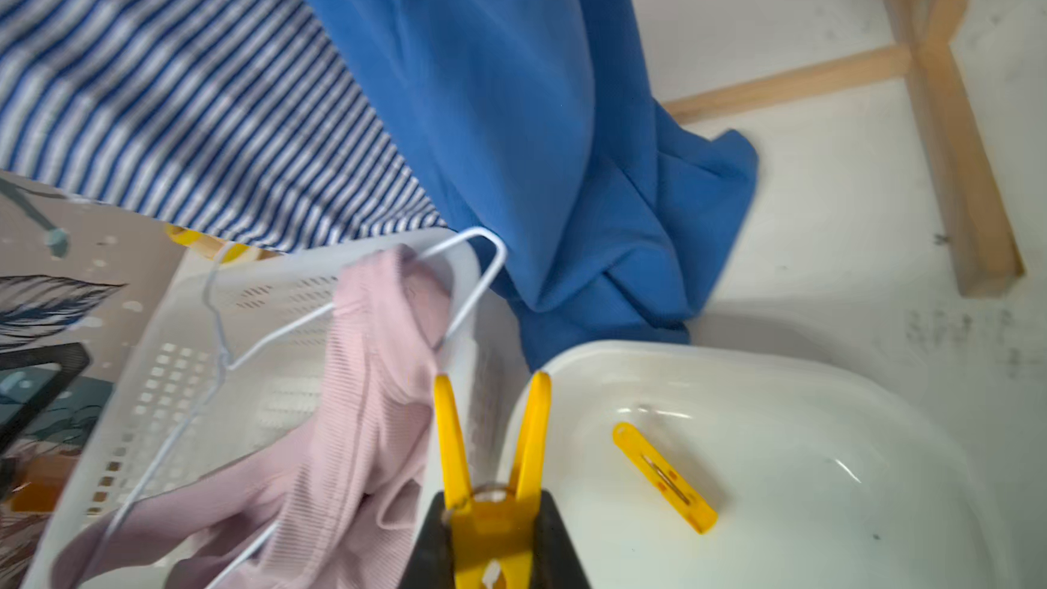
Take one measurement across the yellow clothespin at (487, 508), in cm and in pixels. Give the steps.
True span ≈ 1.8 cm
Edges: (446, 508), (538, 508)
Span in the image = 538 − 446 = 92 px
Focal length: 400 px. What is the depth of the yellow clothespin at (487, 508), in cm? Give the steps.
Depth = focal length × true span / span in the image = 400 × 1.8 / 92 = 7.8 cm
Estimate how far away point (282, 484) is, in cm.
28.1
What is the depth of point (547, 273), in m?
0.215
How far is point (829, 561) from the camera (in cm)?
16.9
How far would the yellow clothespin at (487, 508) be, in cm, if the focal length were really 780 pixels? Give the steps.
Depth = focal length × true span / span in the image = 780 × 1.8 / 92 = 15.3 cm
